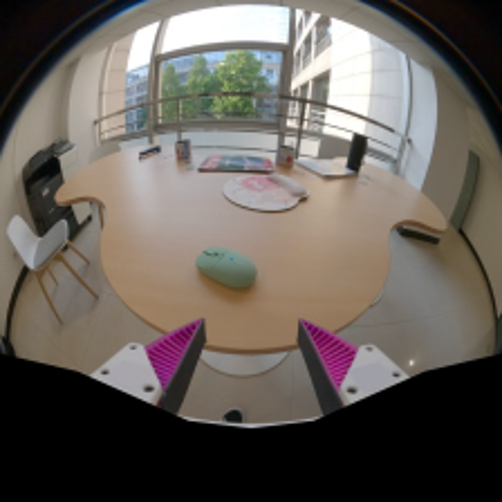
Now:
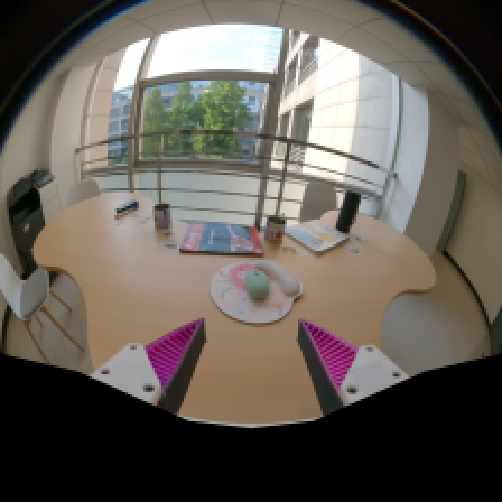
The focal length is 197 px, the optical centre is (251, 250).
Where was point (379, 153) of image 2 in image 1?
[394, 119]
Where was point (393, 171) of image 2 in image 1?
[407, 136]
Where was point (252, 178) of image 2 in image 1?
[269, 135]
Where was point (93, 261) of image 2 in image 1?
[117, 185]
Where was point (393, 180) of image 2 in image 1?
[407, 145]
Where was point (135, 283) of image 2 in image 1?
[155, 190]
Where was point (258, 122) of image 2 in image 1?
[273, 84]
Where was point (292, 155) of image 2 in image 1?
[307, 115]
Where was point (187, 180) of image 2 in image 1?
[206, 138]
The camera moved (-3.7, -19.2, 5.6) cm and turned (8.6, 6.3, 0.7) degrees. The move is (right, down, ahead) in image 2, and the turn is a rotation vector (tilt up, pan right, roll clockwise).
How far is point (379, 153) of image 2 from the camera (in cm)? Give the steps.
In image 1: (394, 119)
Lens distortion: too large to triangulate
Estimated depth ≈ 196.1 cm
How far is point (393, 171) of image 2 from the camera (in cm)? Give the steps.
In image 1: (407, 136)
Lens distortion: too large to triangulate
Estimated depth ≈ 179.9 cm
